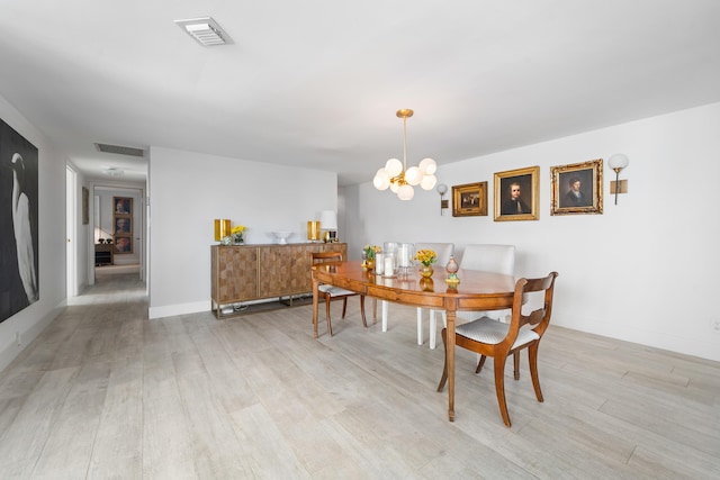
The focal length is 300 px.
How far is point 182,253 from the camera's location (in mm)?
4184

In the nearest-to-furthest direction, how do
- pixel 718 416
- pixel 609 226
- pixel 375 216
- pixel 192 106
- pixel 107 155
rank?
pixel 718 416 → pixel 192 106 → pixel 609 226 → pixel 107 155 → pixel 375 216

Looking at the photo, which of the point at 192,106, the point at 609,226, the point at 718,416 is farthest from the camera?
the point at 609,226

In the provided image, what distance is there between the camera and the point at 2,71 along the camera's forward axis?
2104 millimetres

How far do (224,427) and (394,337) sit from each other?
1.88m

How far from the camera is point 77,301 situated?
4.84m

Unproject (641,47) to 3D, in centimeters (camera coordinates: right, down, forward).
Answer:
(172, -117, 183)

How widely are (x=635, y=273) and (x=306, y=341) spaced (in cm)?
347

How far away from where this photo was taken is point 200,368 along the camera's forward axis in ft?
8.30

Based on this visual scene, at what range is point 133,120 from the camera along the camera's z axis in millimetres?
3025

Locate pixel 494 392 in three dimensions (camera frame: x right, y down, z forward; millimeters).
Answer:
(953, 1085, 2133)

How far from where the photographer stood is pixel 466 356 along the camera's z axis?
9.16 feet

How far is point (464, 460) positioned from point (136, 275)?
8.66m

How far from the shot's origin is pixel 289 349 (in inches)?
116

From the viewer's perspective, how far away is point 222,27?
5.36 ft

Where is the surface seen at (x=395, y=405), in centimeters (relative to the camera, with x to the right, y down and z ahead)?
(23, 109, 199)

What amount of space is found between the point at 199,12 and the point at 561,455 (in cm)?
291

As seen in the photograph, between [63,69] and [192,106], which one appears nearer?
[63,69]

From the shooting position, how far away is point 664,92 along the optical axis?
2441 mm

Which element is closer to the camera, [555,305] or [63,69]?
[63,69]

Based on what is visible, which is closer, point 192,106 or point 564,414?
point 564,414

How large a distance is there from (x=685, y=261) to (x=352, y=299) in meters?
4.00

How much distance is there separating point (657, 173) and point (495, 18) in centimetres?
266
